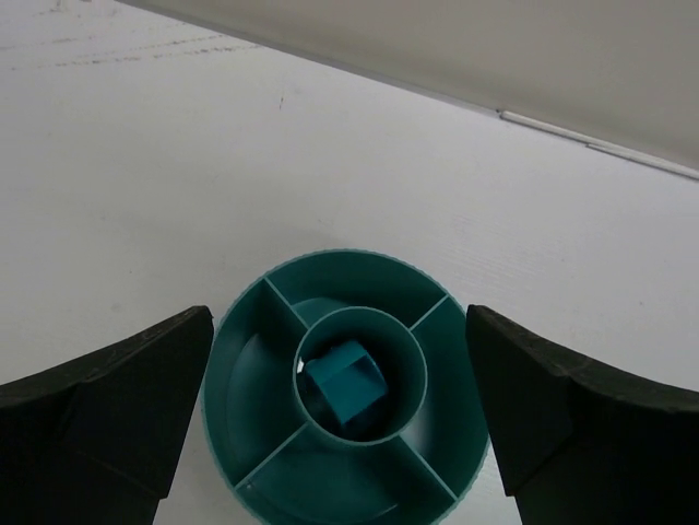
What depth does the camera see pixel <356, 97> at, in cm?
42.2 centimeters
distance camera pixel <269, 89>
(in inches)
16.2 inches
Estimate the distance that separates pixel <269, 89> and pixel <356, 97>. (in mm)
85 millimeters
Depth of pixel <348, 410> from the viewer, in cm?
21.0 centimeters
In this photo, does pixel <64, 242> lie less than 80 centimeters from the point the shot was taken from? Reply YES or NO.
YES
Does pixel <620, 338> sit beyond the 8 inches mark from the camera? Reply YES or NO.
YES
